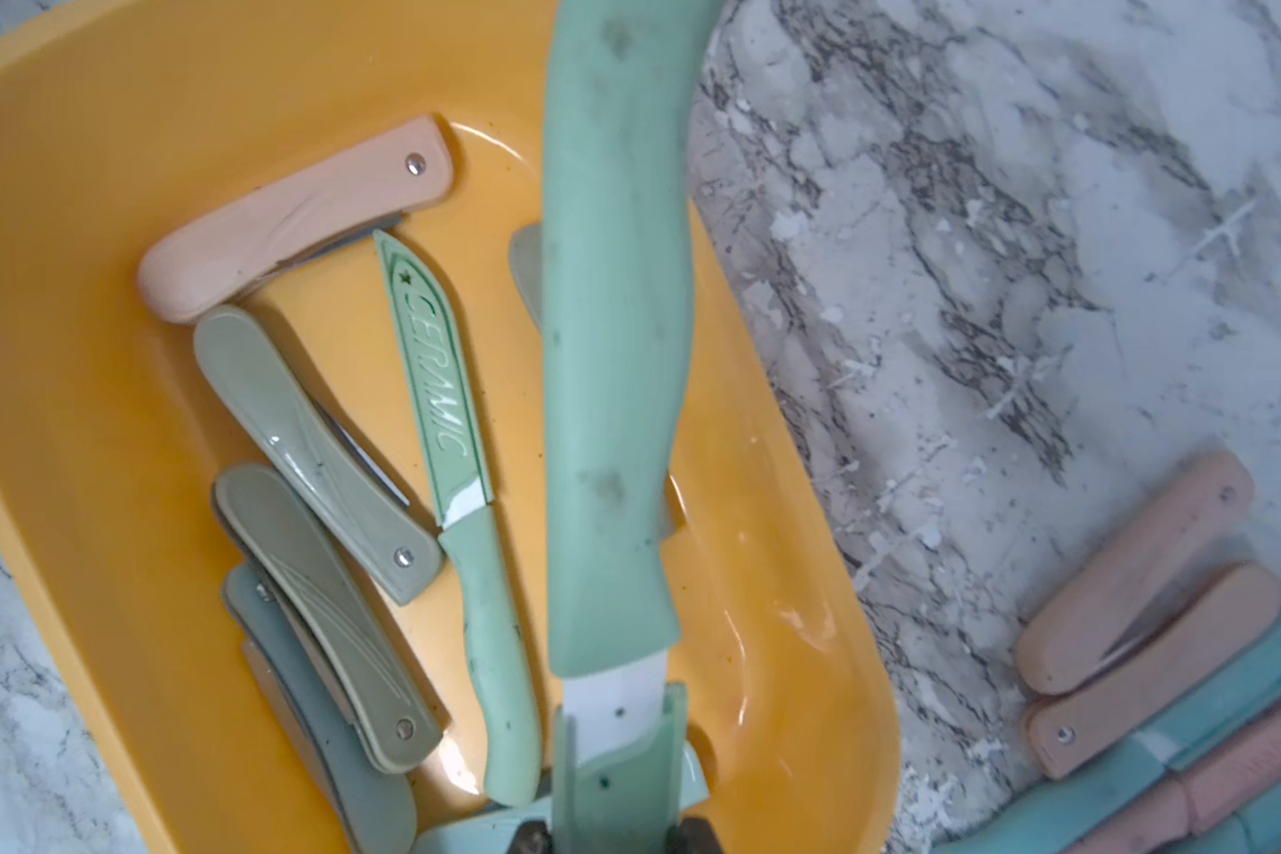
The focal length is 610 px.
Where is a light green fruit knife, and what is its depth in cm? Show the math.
Position in the image: (272, 525)
Endpoints: (236, 466), (419, 761)
Size in the image = √((419 - 236)² + (761 - 466)²) = 347 px
True size ≈ 9.8 cm
Distance from the camera = focal length · true size / size in the image = 610 · 9.8 / 347 = 17.2 cm
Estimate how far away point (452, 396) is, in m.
0.187
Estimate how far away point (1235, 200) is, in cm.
21.1
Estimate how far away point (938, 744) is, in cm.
21.1
